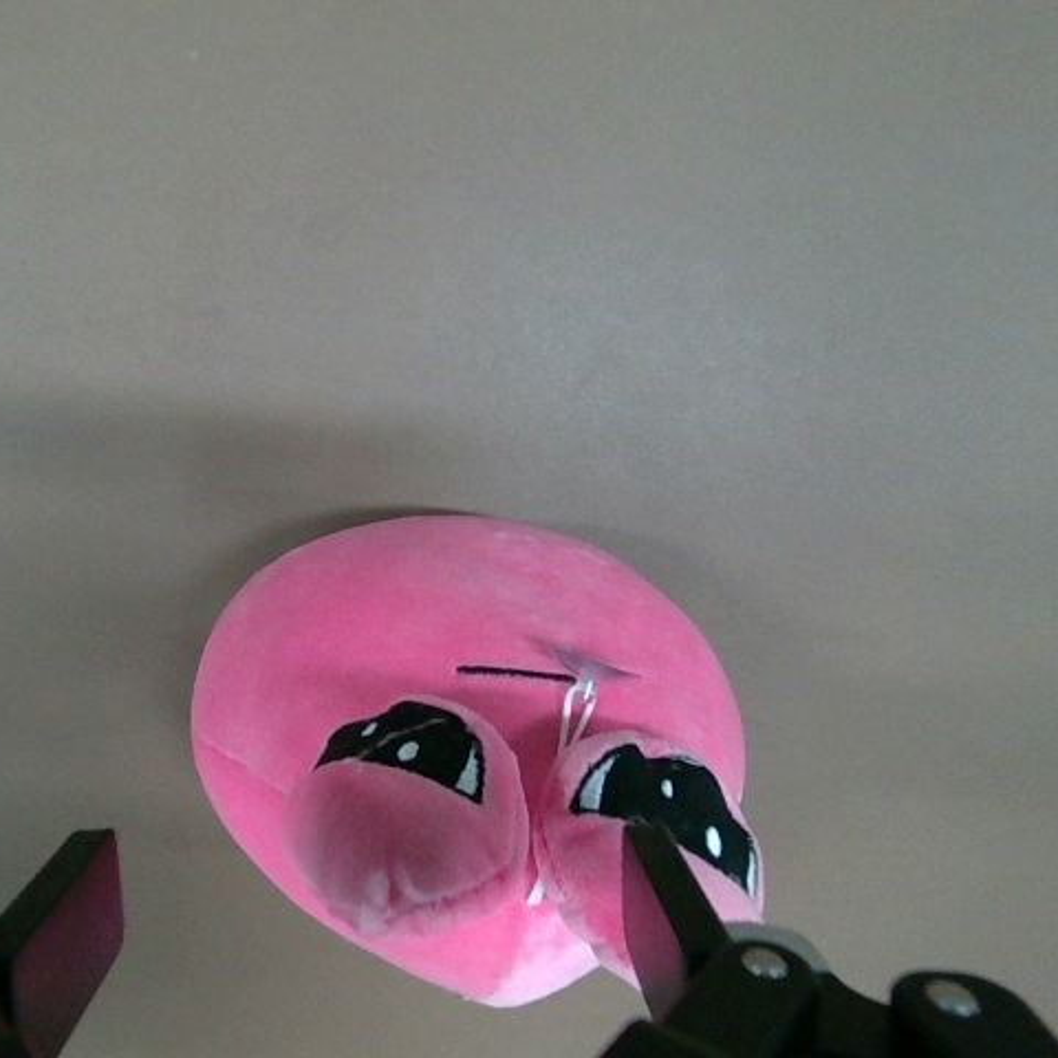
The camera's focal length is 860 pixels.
Relative to the camera, the toy sits at a depth of 218 mm.
From the image, the width of the toy is estimated at 172 mm.
